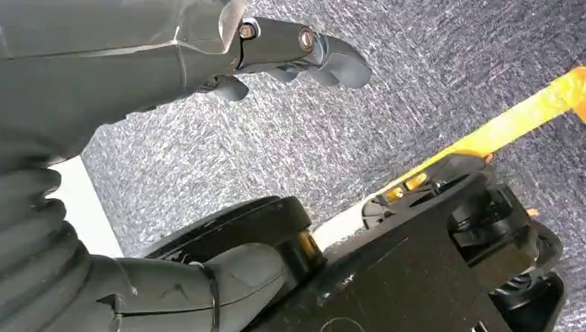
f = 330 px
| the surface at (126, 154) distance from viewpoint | 99.1 centimetres |
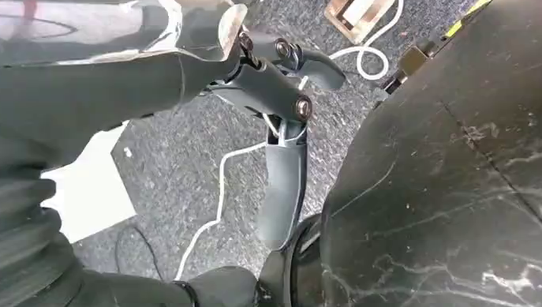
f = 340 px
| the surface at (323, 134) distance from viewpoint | 69.7 centimetres |
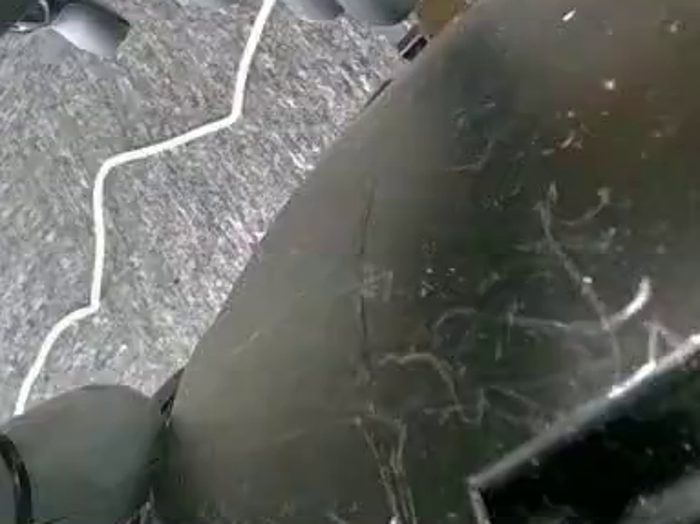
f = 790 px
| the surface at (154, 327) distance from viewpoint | 78.3 centimetres |
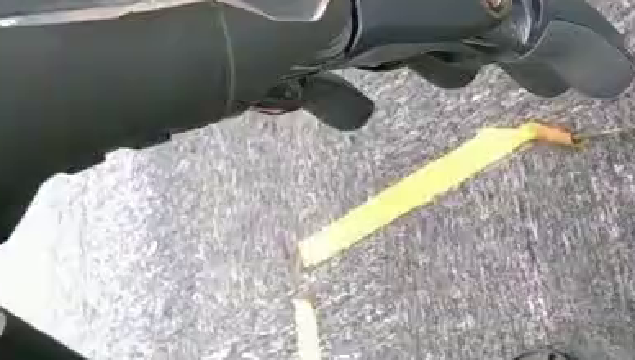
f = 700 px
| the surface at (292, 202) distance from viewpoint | 103.7 centimetres |
